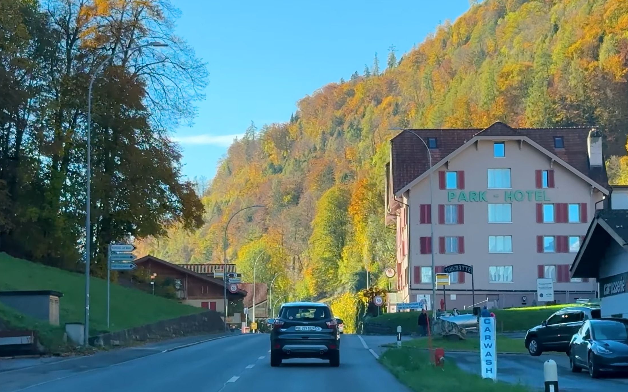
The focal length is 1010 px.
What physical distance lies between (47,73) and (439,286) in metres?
32.2

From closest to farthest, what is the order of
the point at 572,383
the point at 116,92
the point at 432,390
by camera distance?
the point at 432,390 → the point at 572,383 → the point at 116,92

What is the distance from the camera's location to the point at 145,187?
189 ft

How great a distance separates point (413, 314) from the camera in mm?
65549

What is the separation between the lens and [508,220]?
253 feet

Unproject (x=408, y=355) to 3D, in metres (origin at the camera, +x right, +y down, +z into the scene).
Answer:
(2.51, 4.26, 27.10)

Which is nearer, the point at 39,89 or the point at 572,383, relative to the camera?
the point at 572,383

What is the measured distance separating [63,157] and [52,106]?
3.01 metres

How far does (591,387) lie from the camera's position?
21.7 m

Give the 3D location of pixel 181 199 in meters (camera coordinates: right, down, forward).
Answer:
(-7.71, 0.21, 59.49)

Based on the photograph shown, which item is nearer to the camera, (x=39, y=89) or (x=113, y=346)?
(x=113, y=346)

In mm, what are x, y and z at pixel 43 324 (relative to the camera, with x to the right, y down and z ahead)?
(-9444, 4467, 35905)

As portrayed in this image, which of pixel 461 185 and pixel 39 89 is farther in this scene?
pixel 461 185

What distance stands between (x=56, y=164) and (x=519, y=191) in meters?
35.2

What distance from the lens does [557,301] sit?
7500cm

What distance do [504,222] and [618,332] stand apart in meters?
51.9

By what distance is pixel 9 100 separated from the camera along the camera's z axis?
51.7 meters

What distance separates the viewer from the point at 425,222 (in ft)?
252

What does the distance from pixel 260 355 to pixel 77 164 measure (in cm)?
2916

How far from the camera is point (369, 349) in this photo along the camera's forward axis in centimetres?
3940

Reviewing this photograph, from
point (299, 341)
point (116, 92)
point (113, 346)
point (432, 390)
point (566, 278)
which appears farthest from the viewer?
point (566, 278)

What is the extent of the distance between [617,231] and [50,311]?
68.2ft

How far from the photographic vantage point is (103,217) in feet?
190
